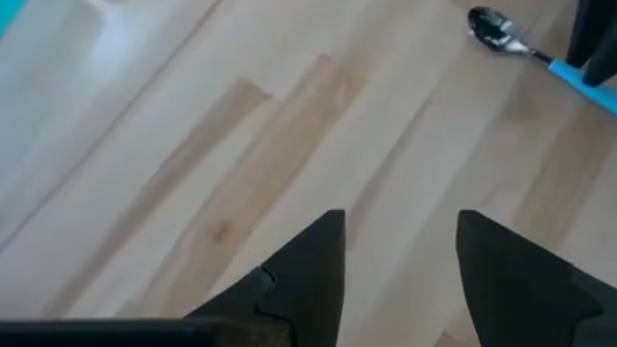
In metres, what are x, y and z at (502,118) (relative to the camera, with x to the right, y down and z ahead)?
(0.136, -0.038, 0.296)

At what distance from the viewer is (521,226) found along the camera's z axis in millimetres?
274

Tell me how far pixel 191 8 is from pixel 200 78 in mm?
68

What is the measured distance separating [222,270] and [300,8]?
0.208 meters

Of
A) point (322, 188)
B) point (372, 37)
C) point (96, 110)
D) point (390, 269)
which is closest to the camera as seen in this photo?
point (390, 269)

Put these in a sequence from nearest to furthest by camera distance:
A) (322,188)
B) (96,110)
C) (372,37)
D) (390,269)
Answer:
(390,269), (322,188), (372,37), (96,110)

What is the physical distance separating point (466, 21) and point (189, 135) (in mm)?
225

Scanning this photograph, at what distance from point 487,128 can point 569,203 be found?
7.3cm

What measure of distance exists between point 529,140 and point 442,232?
89 mm

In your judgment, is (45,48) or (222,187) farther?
(45,48)

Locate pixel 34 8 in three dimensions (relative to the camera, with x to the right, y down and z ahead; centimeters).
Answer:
(-23.4, -14.3, 40.4)

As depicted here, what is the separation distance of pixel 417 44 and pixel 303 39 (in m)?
0.088

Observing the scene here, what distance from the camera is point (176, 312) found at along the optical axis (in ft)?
0.998

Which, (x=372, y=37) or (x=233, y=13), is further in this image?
(x=233, y=13)

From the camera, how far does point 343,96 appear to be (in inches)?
12.76

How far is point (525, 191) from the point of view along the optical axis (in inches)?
10.99

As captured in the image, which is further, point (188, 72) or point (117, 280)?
point (188, 72)

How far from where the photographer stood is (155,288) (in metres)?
0.312

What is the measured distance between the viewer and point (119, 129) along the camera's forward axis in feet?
1.155

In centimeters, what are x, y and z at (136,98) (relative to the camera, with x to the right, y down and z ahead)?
(-13.1, -5.9, 35.7)

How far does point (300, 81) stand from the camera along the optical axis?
0.334 metres

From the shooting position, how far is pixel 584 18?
0.889 feet

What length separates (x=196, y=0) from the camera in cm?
37.4
